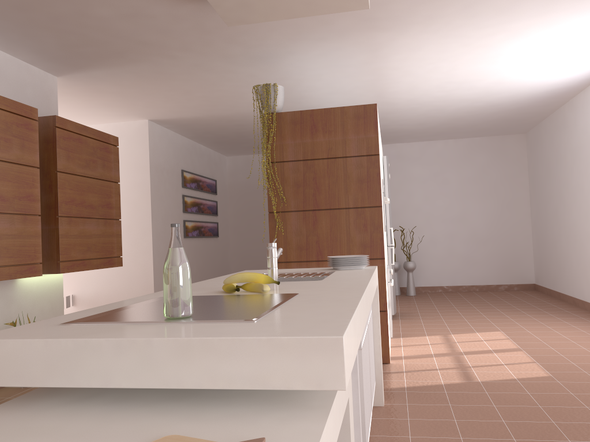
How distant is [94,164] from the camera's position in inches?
171

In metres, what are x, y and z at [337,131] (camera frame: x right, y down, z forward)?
(0.33, -0.70, 4.00)

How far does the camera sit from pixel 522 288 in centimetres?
812

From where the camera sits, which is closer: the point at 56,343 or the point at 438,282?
the point at 56,343

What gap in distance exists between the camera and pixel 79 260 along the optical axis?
4092 millimetres

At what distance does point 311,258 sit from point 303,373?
3.05 meters

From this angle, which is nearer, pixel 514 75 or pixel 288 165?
pixel 288 165

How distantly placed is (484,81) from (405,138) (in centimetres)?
293

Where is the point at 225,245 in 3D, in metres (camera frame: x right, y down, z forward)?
(-1.19, 0.42, 8.78)

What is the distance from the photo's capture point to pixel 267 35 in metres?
3.78

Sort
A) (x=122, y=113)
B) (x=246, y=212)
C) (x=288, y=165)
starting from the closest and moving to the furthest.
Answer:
(x=288, y=165) → (x=122, y=113) → (x=246, y=212)

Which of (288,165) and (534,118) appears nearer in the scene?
(288,165)

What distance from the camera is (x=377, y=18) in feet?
11.7

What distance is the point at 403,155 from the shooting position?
8.53 metres

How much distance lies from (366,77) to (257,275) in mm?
3543

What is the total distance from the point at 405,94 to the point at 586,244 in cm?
272

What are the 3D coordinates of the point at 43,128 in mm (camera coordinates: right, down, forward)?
(-1912, -707, 3885)

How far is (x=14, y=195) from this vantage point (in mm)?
3394

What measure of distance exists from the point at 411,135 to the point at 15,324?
6.06 m

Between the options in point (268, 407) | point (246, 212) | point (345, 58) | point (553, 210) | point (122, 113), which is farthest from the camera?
point (246, 212)

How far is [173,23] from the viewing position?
11.5ft

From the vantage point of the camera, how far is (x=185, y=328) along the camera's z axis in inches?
43.6

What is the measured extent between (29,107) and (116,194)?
1.24 metres
